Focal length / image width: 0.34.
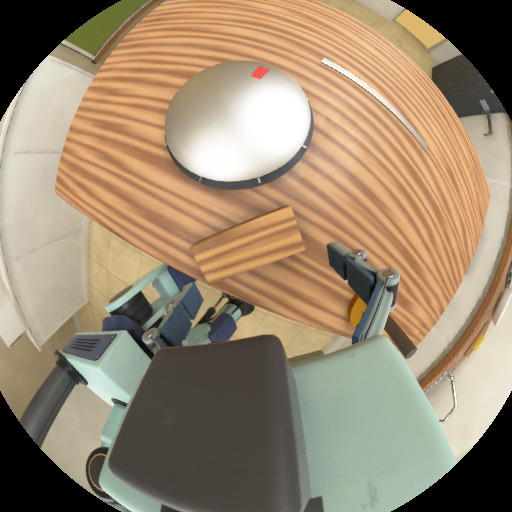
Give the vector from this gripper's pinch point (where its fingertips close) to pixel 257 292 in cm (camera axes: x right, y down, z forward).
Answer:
(-0.3, 3.9, 10.0)

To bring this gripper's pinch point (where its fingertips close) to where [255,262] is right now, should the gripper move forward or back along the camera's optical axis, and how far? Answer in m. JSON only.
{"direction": "forward", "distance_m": 0.052}

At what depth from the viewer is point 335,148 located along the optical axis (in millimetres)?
194

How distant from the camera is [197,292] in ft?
0.57

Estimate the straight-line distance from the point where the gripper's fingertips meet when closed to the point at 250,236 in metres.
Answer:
0.06

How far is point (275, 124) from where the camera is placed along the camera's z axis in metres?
0.16

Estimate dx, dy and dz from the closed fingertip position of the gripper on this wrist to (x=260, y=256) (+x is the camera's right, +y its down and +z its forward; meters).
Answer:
(0.000, -0.018, 0.049)

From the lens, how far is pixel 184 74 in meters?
0.15

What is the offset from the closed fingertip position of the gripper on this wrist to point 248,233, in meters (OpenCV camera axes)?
(-0.014, -0.046, 0.039)

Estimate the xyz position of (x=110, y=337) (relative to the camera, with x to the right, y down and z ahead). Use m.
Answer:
(-0.206, 0.115, 0.167)

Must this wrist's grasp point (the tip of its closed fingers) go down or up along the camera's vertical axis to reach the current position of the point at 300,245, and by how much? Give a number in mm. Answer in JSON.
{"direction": "up", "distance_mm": 32}

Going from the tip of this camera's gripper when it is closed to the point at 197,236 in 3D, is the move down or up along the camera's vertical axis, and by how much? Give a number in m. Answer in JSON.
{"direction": "up", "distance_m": 0.047}

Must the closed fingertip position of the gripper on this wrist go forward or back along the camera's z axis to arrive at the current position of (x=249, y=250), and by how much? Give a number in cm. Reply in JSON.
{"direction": "forward", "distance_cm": 4.7}

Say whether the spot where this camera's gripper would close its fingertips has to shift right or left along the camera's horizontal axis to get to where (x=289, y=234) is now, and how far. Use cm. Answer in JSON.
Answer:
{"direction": "right", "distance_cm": 3.6}

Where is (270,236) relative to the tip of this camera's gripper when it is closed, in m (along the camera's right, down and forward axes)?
(0.012, -0.042, 0.040)

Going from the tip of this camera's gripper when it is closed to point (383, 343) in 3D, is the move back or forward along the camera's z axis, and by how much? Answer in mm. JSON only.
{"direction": "back", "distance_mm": 135}

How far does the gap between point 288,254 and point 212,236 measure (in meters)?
0.10

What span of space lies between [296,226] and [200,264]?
0.13 metres

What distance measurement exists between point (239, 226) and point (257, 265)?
0.06m

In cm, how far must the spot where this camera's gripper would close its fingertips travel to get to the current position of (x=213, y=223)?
11.0
